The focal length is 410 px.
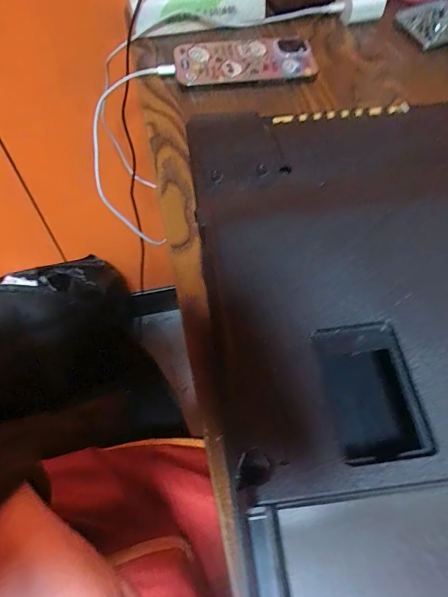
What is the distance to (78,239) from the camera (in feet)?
3.503

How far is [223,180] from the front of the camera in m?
0.287

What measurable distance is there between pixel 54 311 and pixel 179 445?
0.761 ft

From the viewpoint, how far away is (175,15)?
1.356 ft

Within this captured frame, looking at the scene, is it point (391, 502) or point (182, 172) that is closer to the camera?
point (391, 502)

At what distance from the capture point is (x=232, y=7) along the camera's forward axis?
0.421 meters

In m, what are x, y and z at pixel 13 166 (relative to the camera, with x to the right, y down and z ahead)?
(-0.426, -0.267, 0.831)

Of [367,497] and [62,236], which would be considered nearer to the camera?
[367,497]

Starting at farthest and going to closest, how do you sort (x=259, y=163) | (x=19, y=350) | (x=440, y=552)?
(x=19, y=350)
(x=259, y=163)
(x=440, y=552)

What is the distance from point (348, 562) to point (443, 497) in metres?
0.049

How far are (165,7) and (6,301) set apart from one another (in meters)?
0.364

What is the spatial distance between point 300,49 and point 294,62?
1.8cm

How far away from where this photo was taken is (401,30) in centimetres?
44.4

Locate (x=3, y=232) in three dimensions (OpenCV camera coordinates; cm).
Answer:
(-49.0, -14.6, 91.1)

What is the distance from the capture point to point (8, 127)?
743 millimetres

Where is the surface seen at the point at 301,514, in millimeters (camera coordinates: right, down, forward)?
(33, 92, 175)

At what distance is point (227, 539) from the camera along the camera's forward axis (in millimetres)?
219

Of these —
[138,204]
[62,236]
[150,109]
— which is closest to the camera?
[150,109]

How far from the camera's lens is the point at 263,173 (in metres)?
0.285

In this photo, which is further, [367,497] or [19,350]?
[19,350]

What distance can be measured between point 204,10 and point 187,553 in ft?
1.701

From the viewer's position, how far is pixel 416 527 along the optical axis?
0.565ft

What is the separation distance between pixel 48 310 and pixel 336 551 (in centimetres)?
45.0
